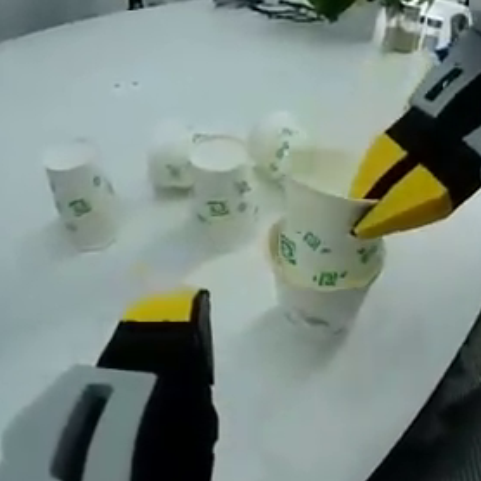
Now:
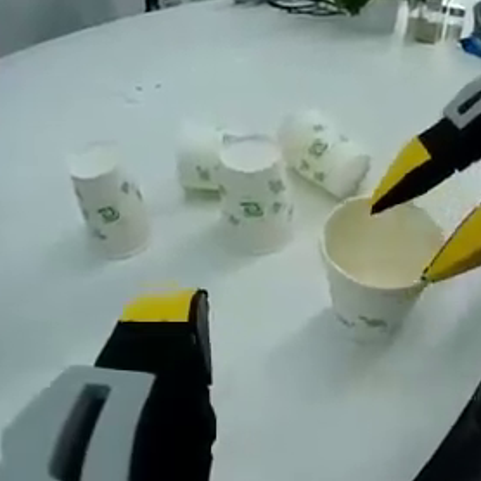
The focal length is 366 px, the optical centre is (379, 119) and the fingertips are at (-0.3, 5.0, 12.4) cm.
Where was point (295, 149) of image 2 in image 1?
[264, 152]
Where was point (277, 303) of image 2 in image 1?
[237, 300]
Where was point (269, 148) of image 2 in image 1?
[237, 149]
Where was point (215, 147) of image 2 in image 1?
[185, 147]
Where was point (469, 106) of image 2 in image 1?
[438, 92]
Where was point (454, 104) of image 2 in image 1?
[421, 90]
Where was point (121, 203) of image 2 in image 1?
[93, 196]
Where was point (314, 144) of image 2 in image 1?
[282, 147]
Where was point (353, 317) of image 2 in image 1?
[297, 315]
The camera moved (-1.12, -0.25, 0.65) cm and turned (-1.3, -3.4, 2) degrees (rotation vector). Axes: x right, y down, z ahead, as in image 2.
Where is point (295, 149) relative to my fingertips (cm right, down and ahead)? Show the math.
Match in image 1: (264, 152)
Lens distortion: small
Without the rotation = (264, 152) rotated by (1.3, 3.4, -2) degrees = (289, 147)
Parallax in x = 289 - 295 = -6 px, too small to triangulate
Depth ≈ 35.7 cm
Right of the camera ≈ -8.4 cm
Down from the camera ≈ 3.0 cm
From the fingertips = (right, down, depth) - fingertips = (-8.4, 3.0, 35.7) - (-0.3, 5.0, 12.4) = (-8.1, -2.0, 23.3) cm
Between the fingers? no
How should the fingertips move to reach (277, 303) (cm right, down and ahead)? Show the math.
Match in image 1: (237, 300)
Lens distortion: too large to triangulate
Depth ≈ 25.0 cm
Right of the camera ≈ -7.9 cm
Down from the camera ≈ 14.3 cm
From the fingertips = (right, down, depth) - fingertips = (-7.9, 14.3, 25.0) - (-0.3, 5.0, 12.4) = (-7.6, 9.3, 12.6) cm
Between the fingers? no
